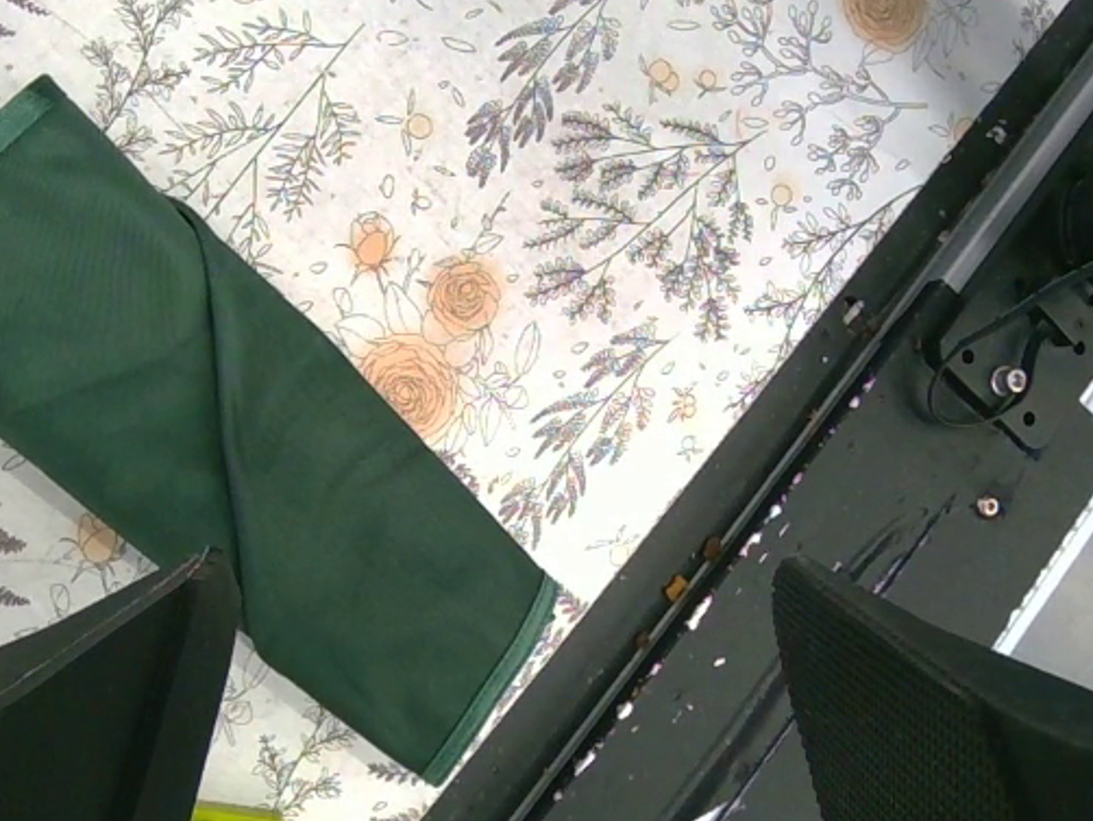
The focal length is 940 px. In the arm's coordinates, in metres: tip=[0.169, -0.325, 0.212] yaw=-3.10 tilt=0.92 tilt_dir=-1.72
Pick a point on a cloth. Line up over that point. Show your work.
Cloth: pixel (48, 286)
Where the gripper would land: (378, 513)
Error right in the picture ≈ -0.104 m
Error up in the picture ≈ 0.072 m
Picture right, in the arm's axes = (cos(yaw), sin(yaw)) = (cos(-3.10), sin(-3.10)) = (-0.999, -0.042)
Picture up, in the arm's axes = (-sin(yaw), cos(yaw)) = (0.042, -0.999)
Move = error right × picture right + error up × picture up = -0.104 × (-0.999, -0.042) + 0.072 × (0.042, -0.999) = (0.107, -0.068) m
New position = tip + move = (0.169, -0.325) + (0.107, -0.068) = (0.276, -0.393) m
Distance to move = √(0.107² + (-0.068)²) = 0.127 m
Lined up already (within 0.02 m)? 0.127 ≥ 0.02, so no
